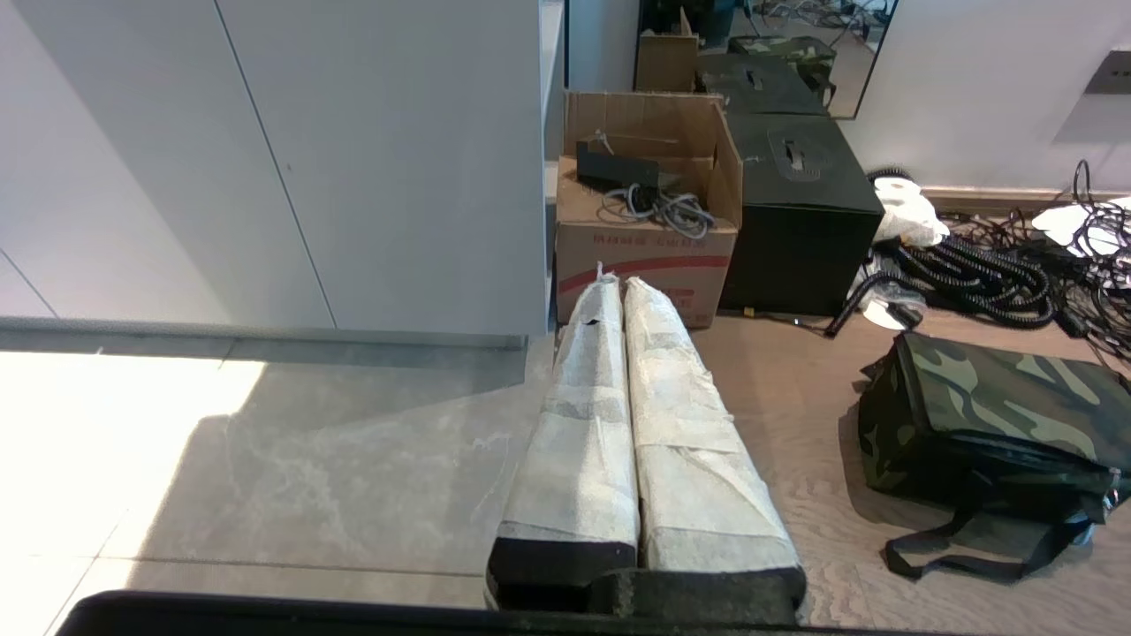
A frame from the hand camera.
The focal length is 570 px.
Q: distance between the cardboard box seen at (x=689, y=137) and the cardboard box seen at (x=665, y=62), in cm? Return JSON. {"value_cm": 32.3}
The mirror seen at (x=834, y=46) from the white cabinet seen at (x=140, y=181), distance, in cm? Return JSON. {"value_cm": 126.7}
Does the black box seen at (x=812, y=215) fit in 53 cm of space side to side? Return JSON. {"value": true}
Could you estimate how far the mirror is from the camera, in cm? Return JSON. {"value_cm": 118.3}
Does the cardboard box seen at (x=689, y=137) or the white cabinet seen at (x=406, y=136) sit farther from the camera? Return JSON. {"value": "cardboard box"}
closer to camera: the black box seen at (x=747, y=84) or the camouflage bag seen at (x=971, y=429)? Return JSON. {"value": "camouflage bag"}
